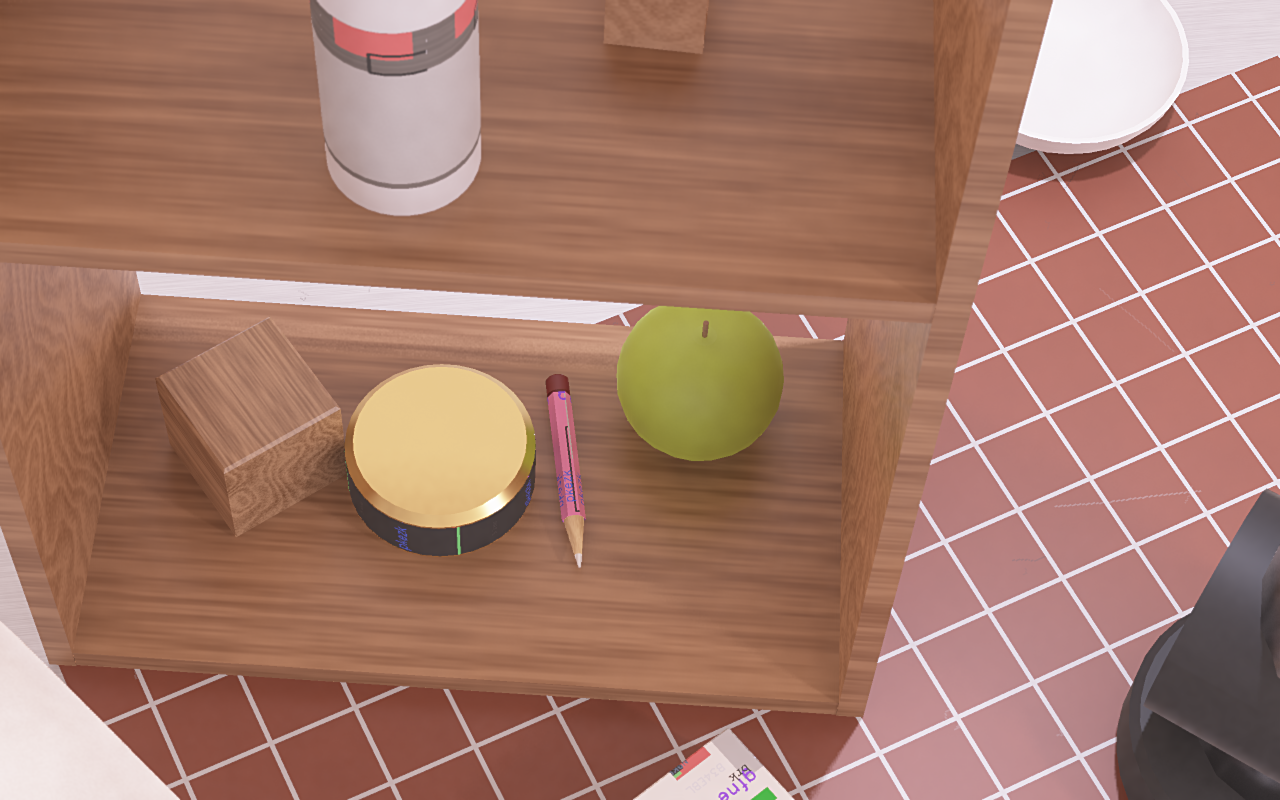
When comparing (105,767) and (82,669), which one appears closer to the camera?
(105,767)

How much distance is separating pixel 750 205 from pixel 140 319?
0.433 meters

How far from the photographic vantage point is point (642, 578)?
1143 millimetres

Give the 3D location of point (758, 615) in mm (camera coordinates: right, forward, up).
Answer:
(53, 1136, -96)

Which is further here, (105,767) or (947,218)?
(947,218)

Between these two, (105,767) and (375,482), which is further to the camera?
(375,482)

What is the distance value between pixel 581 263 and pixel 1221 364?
1.578 ft

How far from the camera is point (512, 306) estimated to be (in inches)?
48.54

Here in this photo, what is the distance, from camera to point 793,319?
123.5 centimetres

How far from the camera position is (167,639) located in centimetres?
111.8

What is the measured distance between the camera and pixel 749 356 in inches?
44.52

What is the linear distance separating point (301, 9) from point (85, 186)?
0.105m

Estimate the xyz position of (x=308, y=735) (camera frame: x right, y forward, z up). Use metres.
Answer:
(-0.144, 1.110, -0.146)

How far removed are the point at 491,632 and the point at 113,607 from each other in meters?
0.167

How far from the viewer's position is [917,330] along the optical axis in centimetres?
90.3

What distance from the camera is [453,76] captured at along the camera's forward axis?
813mm

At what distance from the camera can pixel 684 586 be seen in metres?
1.142
